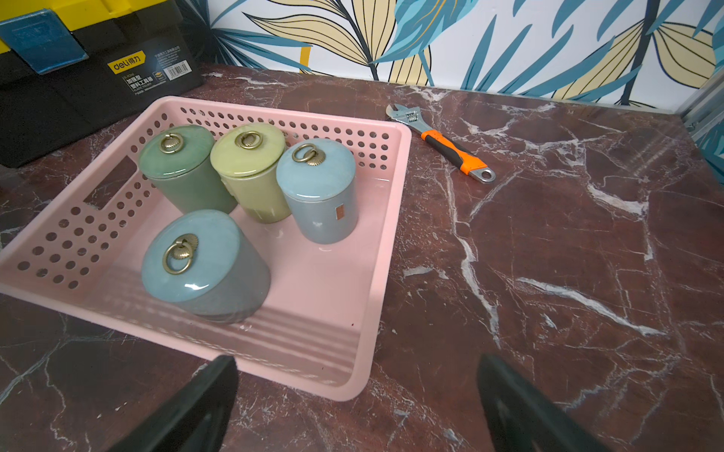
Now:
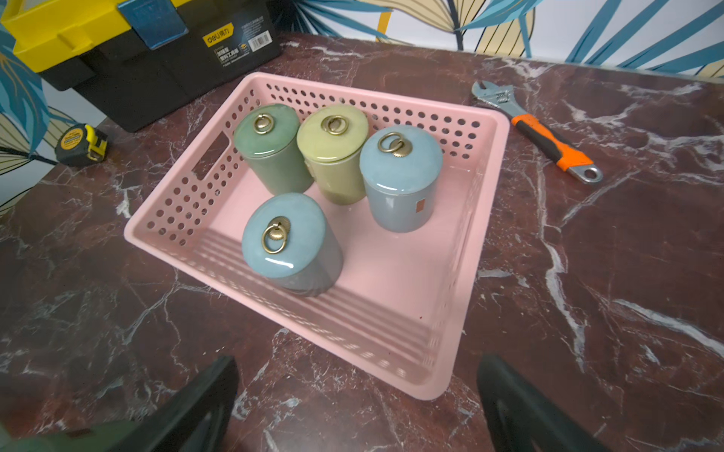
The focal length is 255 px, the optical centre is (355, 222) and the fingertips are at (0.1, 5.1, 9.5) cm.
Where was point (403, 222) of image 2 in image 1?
[327, 231]
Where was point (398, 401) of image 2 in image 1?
[334, 418]
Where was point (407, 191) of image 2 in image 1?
[324, 197]
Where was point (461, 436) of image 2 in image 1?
[399, 439]
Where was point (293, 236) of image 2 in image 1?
[201, 253]
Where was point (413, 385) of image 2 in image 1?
[333, 387]
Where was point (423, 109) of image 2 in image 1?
[337, 125]
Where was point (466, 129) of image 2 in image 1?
[378, 141]
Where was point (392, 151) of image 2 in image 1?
[306, 160]
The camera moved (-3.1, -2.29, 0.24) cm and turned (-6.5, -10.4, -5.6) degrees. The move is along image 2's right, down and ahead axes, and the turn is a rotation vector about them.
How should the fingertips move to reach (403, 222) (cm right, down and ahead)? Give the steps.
Match in image 1: (327, 231)
Lens distortion: small
With the camera's turn undone = (327, 231) rotated by (6.5, 10.4, 5.6) degrees = (374, 202)
Disparity in x = 374 - 403 = -29 px
Pixels from centre = 374 - 355 = 19 px
Depth = (focal length × move right - pixels from centre × move ahead) / disparity = (255 × (-3.1) - 19 × 0.24) / (-29) = (-790.5 - 4.56) / (-29) = -795.06 / (-29) = 27.4 cm
Right of the camera = (x - centre x) × depth / focal length = (403 - 355) × 27.4 / 255 = 5.2 cm
Down from the camera = (y - centre y) × depth / focal length = (222 - 222) × 27.4 / 255 = 0.0 cm
From the fingertips = (right, down, depth) - fingertips = (5.2, 0.0, 27.4) - (0.1, 5.1, 9.5) = (5.1, -5.1, 17.9) cm
Between the fingers? no
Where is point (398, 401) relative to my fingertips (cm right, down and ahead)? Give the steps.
Match in image 1: (334, 418)
Lens distortion: small
With the camera's turn undone = (334, 418) rotated by (6.5, 10.4, 5.6) degrees = (364, 374)
Disparity in x = 364 - 398 = -34 px
Pixels from centre = 364 - 355 = 9 px
Depth = (focal length × move right - pixels from centre × move ahead) / disparity = (255 × (-3.1) - 9 × 0.24) / (-34) = (-790.5 - 2.16) / (-34) = -792.66 / (-34) = 23.3 cm
Right of the camera ≈ 4.0 cm
Down from the camera ≈ 15.3 cm
From the fingertips = (right, down, depth) - fingertips = (4.0, 15.3, 23.3) - (0.1, 5.1, 9.5) = (3.9, 10.2, 13.8) cm
Between the fingers? no
